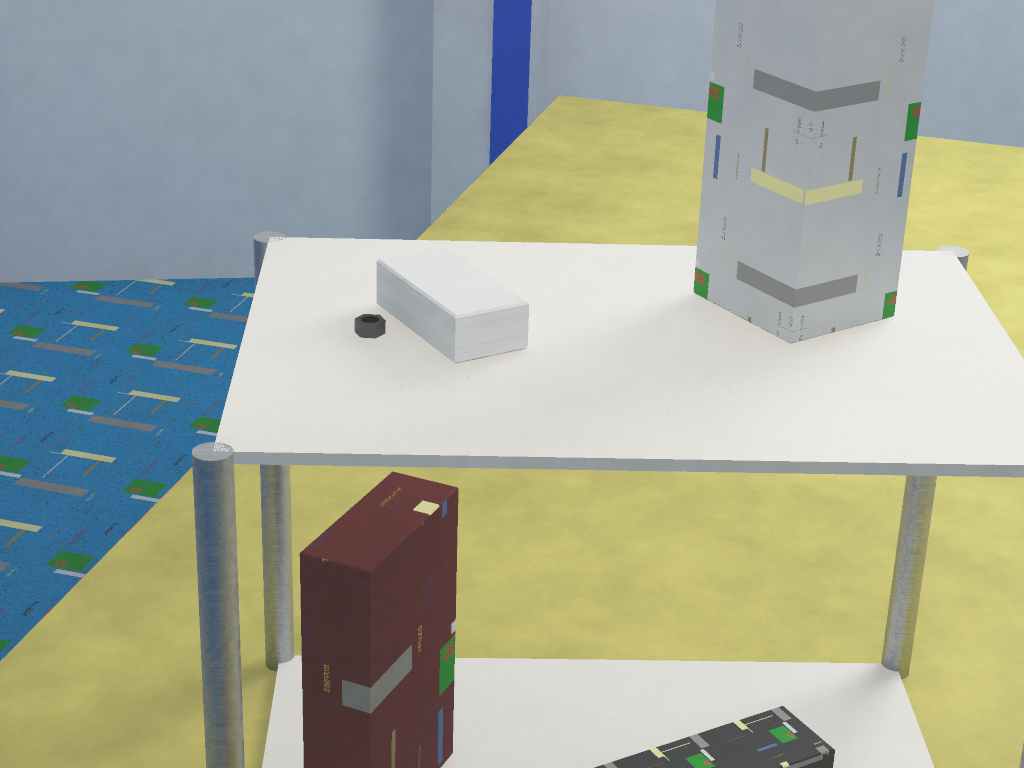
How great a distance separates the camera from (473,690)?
1.07 m

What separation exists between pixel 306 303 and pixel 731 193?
21.1cm

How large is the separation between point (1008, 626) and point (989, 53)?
2.44 meters

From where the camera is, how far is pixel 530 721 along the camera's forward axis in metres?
1.05

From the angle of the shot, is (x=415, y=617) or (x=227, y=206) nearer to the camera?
(x=415, y=617)

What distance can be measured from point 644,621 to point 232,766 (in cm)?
39.2

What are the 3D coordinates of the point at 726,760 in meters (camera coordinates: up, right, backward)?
(-0.192, 0.109, -0.958)

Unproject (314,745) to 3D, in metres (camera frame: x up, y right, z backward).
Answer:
(-0.179, -0.098, -0.930)

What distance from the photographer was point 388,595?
897 mm

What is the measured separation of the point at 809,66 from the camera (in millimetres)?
832

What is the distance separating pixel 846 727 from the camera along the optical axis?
1.05 m

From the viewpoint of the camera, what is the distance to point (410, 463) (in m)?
0.77

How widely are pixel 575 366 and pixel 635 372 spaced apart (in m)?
0.03

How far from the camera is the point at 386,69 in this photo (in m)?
3.28

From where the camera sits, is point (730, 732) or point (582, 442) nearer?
point (582, 442)

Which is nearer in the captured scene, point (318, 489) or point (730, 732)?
point (730, 732)

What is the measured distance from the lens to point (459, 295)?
86.3cm
